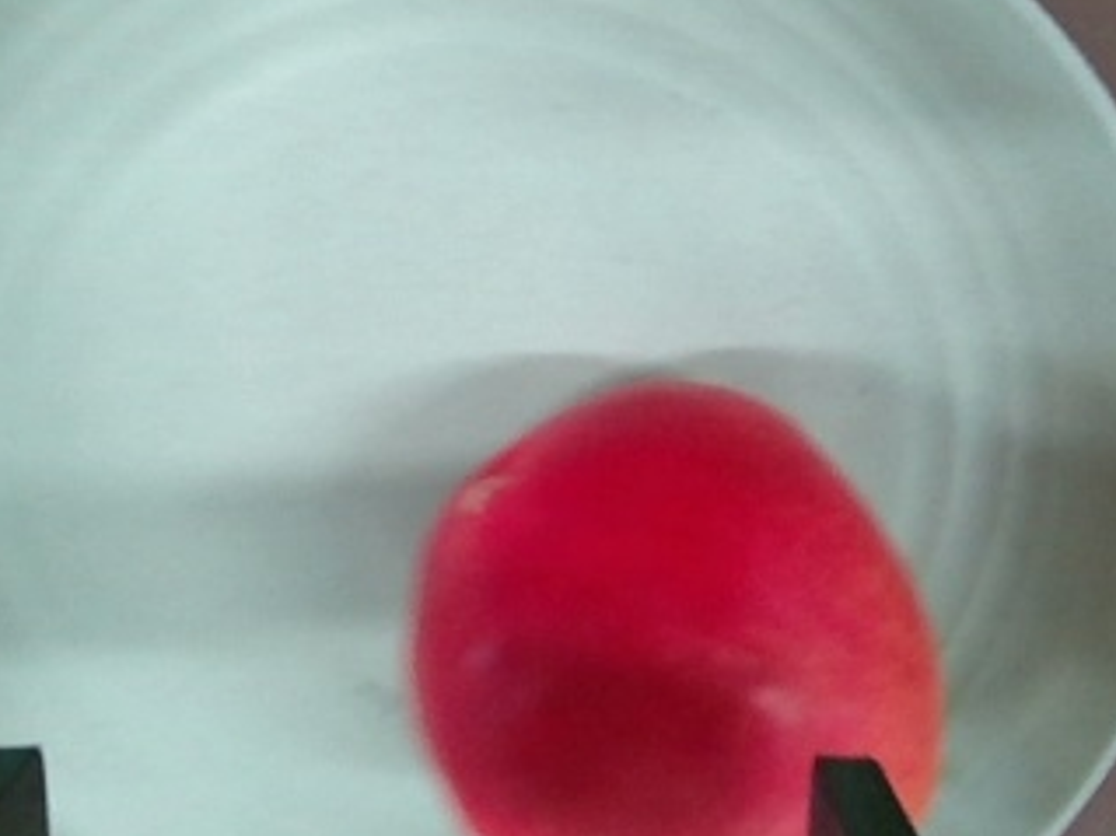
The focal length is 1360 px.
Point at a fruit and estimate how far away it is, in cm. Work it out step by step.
Pixel: (680, 662)
Edge pixels: (464, 817), (883, 537)
Apparent span = √((883 − 464)² + (817 − 537)²) = 504 px
Actual span ≈ 7.0 cm
Distance from the camera = focal length × actual span / apparent span = 1360 × 7.0 / 504 = 18.9 cm
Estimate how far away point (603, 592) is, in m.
0.176
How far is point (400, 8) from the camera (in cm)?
19.9
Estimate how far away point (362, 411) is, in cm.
22.3
